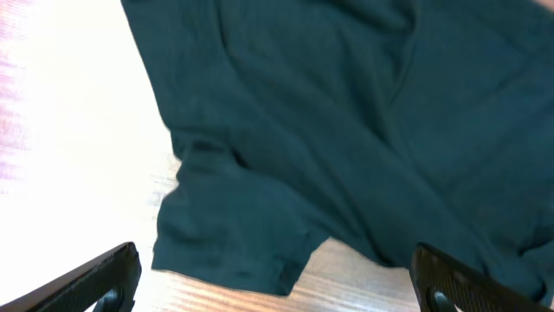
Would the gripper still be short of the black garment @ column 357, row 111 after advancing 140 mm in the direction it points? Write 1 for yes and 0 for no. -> 1
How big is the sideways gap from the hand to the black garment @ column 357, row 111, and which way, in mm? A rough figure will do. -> Right: 85 mm.
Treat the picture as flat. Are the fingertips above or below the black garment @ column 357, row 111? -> Below.
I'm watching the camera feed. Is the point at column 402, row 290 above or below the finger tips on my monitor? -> Below.
